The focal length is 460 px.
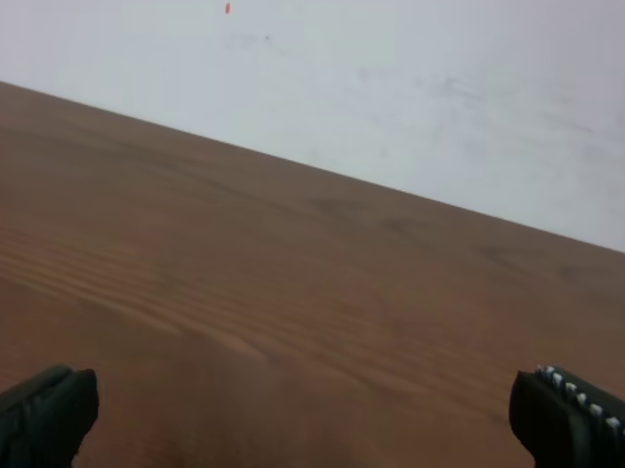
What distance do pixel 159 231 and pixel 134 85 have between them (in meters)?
0.290

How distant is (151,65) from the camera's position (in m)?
0.593

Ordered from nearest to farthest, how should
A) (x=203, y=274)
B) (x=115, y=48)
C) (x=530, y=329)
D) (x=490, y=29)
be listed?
(x=203, y=274), (x=530, y=329), (x=490, y=29), (x=115, y=48)

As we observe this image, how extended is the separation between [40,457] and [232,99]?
0.564m

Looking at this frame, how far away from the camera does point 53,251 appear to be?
364 millimetres

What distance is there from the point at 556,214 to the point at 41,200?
603mm

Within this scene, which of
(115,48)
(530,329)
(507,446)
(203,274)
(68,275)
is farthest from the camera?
(115,48)

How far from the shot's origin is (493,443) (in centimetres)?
30.7

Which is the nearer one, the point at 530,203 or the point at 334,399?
the point at 334,399

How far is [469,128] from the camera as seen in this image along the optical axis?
0.573m

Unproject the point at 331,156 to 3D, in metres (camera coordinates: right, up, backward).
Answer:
(0.025, 0.104, -0.618)

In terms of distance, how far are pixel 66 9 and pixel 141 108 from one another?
147mm

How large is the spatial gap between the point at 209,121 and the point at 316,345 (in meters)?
0.386

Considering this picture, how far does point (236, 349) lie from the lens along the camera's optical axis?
0.324 meters

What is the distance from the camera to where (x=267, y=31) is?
1.816ft

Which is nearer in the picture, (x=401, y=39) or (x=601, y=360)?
(x=601, y=360)

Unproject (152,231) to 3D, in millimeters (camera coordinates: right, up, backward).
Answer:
(-145, 2, -417)

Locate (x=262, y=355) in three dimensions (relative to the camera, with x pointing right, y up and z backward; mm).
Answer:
(-36, -86, -326)

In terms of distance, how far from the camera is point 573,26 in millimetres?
504

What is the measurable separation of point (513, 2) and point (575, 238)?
318 mm

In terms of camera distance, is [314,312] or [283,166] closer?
[314,312]

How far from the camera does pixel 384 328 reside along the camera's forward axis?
380 mm

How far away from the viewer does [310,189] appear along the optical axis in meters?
0.563
